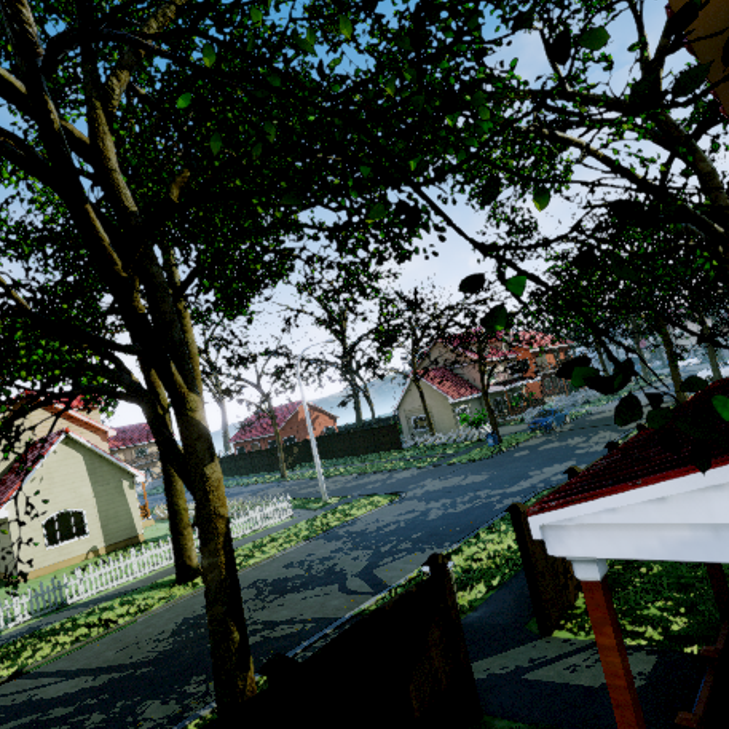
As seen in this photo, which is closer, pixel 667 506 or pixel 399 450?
pixel 667 506

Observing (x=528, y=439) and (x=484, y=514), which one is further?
(x=528, y=439)

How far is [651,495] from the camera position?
3.08 m

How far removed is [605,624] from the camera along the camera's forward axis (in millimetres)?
3453

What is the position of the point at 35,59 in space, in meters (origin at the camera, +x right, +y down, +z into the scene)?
(-2.82, -2.60, 4.22)

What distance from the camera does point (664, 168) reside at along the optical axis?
882 centimetres

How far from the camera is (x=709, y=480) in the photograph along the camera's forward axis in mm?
2898

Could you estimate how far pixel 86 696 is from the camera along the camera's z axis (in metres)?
10.4

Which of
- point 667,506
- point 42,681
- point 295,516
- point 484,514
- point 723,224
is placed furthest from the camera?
point 295,516

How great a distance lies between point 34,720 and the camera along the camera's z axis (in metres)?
9.83

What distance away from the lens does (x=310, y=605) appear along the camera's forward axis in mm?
13046

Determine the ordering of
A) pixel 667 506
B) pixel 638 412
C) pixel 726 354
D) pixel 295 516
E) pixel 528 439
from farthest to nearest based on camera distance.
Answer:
pixel 726 354, pixel 528 439, pixel 295 516, pixel 667 506, pixel 638 412

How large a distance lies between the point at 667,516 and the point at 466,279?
1.89 metres

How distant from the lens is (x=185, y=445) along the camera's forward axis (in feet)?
28.0

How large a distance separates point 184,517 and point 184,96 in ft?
54.9

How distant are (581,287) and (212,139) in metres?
17.0

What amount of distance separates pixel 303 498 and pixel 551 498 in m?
28.9

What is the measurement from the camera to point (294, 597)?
13.9 m

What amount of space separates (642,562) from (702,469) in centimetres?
1021

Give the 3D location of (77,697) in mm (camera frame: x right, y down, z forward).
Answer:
(-6074, 7031, 10428)

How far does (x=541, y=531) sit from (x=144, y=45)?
412 cm

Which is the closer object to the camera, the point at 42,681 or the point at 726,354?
the point at 42,681

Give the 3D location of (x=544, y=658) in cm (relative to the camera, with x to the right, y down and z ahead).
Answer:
(283, 465, 824)
